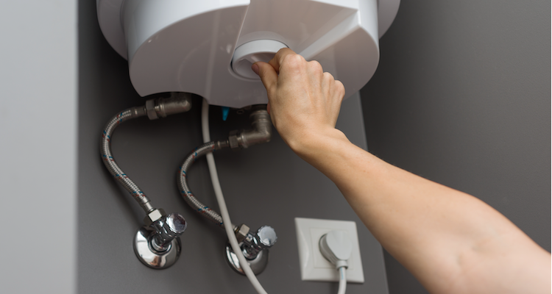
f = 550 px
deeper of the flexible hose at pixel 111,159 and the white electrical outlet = The white electrical outlet
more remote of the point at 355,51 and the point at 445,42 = The point at 445,42
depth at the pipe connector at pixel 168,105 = 68.7 cm
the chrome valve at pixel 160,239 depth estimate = 64.8 cm
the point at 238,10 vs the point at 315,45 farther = The point at 315,45
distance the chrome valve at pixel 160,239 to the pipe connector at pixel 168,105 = 16.7 cm
